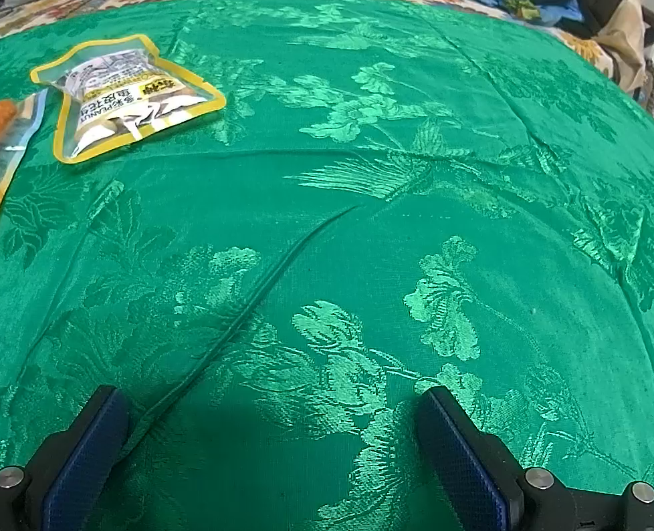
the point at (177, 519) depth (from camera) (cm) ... 9.1
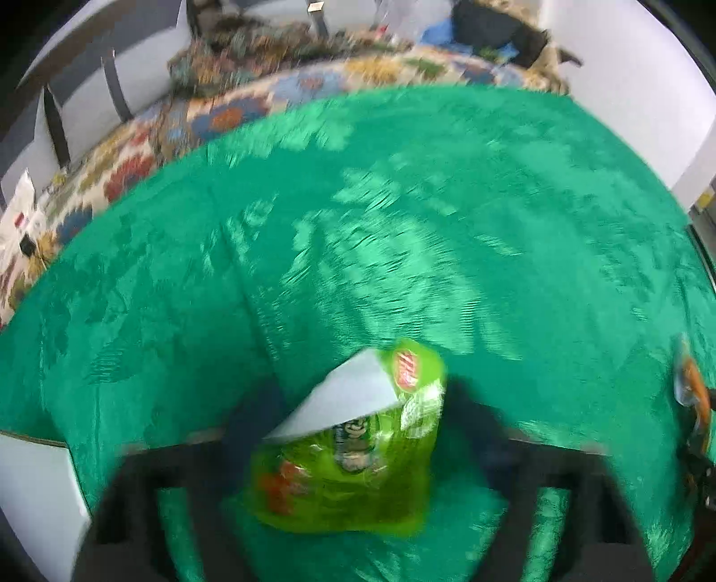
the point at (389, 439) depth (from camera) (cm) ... 10.2
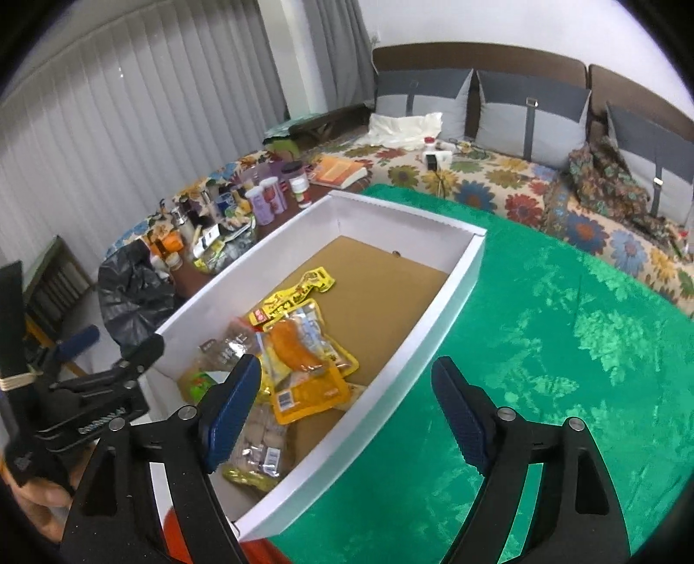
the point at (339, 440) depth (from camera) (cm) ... 20.4
